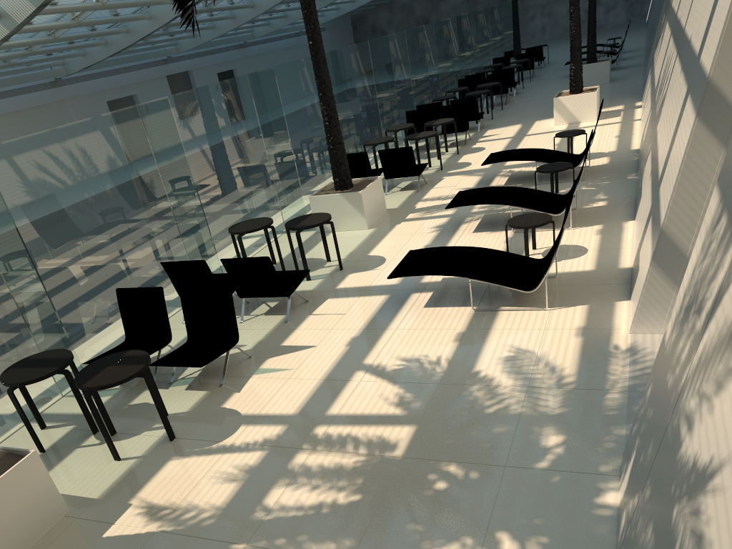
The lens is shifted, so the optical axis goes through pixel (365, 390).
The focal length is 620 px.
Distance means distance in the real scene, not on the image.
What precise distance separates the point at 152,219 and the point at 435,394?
4953 mm

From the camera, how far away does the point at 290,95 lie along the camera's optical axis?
1148 centimetres

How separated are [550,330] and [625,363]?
3.19 feet

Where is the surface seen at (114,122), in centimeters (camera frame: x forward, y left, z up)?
(767, 310, 330)

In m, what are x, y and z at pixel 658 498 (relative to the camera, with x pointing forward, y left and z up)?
(2.98, -1.40, -0.52)

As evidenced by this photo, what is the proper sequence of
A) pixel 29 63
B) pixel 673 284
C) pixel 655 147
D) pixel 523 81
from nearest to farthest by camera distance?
pixel 673 284 → pixel 655 147 → pixel 29 63 → pixel 523 81

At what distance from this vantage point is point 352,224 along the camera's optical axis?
10.7m

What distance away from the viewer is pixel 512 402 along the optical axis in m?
5.41

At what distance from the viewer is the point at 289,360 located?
22.6 ft

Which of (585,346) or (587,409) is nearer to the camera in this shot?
(587,409)

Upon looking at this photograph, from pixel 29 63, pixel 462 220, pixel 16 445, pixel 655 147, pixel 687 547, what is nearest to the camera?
pixel 687 547

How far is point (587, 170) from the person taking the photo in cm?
1139

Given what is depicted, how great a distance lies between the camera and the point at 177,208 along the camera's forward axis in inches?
340

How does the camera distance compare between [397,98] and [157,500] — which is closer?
[157,500]

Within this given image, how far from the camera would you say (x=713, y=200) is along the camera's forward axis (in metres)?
3.35

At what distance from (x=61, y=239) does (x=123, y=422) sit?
235 centimetres

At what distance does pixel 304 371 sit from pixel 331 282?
256 cm

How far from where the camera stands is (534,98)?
19.9 metres

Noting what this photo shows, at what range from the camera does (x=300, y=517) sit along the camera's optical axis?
4.61 m

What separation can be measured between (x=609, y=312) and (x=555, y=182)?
4.77 metres

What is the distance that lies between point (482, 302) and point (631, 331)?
5.93 feet

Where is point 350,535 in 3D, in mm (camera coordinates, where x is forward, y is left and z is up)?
(4351, 107, -1014)

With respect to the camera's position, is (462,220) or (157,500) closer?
(157,500)
